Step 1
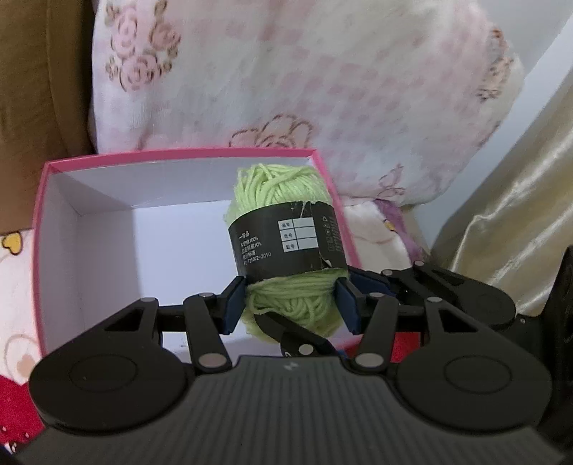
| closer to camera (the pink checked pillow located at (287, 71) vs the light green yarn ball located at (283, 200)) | The light green yarn ball. |
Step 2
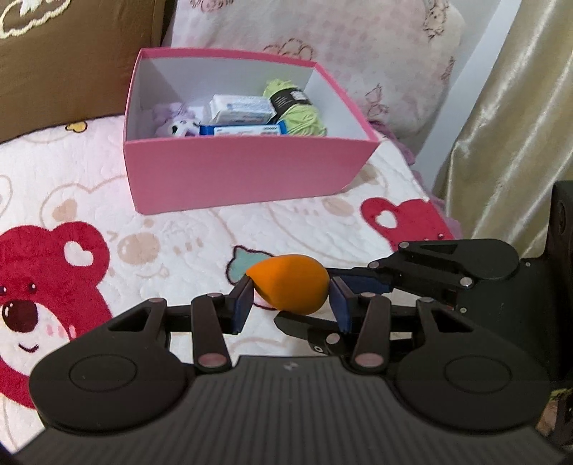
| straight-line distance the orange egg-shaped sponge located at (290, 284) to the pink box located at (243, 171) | 152 mm. |
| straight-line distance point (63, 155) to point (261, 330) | 338 mm. |
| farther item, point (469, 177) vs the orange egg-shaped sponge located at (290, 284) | Point (469, 177). |
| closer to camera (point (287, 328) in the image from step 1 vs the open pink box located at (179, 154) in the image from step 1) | Point (287, 328) in the image from step 1. |
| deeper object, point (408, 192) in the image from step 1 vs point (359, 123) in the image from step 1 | Point (408, 192) in the image from step 1. |
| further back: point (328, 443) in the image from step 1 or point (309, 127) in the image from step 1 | Point (309, 127) in the image from step 1. |
